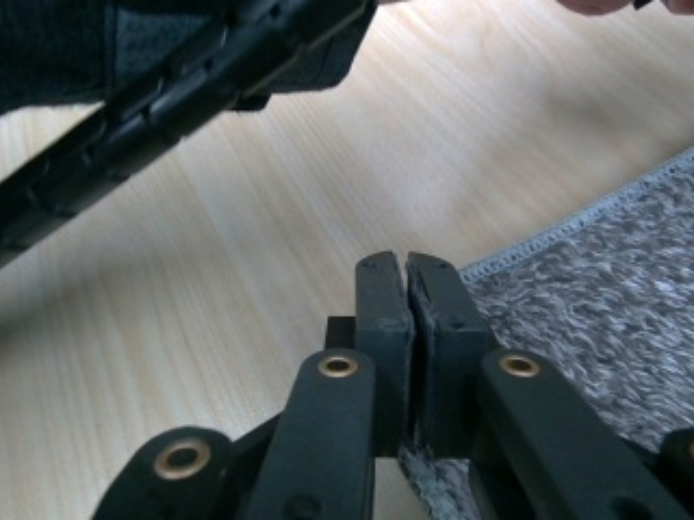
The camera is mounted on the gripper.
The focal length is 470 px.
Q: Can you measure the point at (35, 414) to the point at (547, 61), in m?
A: 0.221 m
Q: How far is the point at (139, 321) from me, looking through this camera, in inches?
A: 5.7 in
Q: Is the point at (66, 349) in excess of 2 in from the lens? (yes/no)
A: Yes
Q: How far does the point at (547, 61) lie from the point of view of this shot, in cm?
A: 19.4 cm
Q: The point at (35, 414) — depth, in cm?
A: 13.3 cm
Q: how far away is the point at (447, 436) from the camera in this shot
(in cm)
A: 7.9 cm
